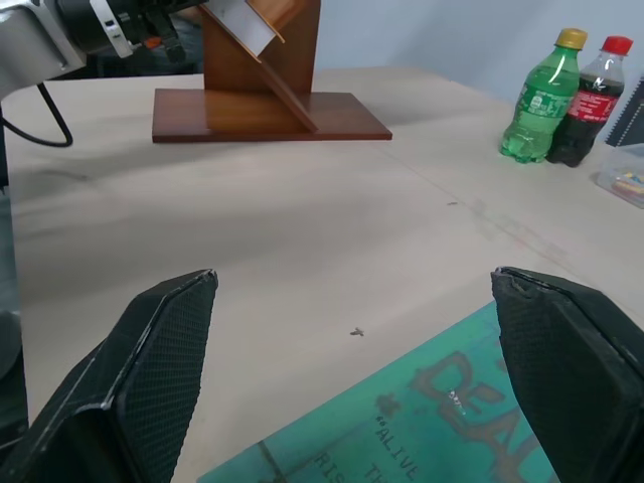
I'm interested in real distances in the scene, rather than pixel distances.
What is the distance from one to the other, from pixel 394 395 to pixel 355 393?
2.0 cm

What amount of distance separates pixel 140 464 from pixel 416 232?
33.2cm

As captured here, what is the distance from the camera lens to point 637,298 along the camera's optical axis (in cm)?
32.4

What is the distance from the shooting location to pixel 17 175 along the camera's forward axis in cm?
38.0

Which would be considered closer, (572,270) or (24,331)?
(24,331)

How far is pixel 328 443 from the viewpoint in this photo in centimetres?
18.0

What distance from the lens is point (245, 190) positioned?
39.7 cm

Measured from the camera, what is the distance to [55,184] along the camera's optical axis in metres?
0.375

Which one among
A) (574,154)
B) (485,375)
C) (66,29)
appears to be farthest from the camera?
(574,154)

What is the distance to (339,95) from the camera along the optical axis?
2.135 feet

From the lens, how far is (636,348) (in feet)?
0.201

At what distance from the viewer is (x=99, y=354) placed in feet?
0.212

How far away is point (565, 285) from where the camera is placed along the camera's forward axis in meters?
0.079

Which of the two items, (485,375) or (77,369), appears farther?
(485,375)

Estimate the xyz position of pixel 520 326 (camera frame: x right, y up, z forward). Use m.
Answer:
(0.045, -0.019, 0.086)

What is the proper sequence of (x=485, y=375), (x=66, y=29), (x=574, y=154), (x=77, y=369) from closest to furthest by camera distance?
1. (x=77, y=369)
2. (x=485, y=375)
3. (x=66, y=29)
4. (x=574, y=154)

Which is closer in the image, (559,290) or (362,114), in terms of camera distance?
(559,290)

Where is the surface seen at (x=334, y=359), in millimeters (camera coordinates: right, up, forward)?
(12, -75, 246)

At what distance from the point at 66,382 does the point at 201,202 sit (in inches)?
12.74

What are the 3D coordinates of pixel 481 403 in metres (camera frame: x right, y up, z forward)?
(0.085, -0.084, 0.201)

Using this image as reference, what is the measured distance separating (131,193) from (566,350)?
380 mm

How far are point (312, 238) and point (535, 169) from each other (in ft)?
1.160

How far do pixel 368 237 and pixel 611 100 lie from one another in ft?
1.242
